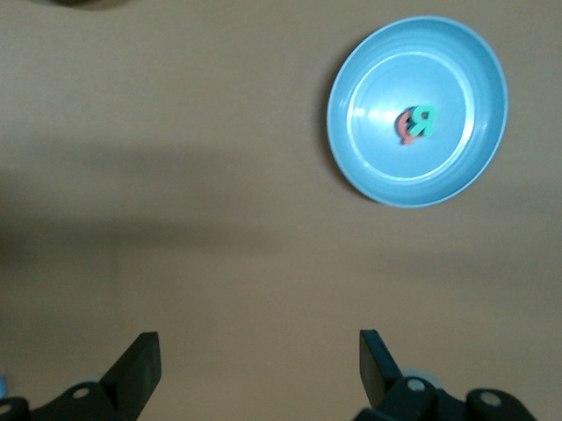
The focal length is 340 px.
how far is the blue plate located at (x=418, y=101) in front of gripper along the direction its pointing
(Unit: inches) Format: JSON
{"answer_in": 9.1}

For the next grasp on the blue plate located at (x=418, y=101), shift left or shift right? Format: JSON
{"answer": "right"}

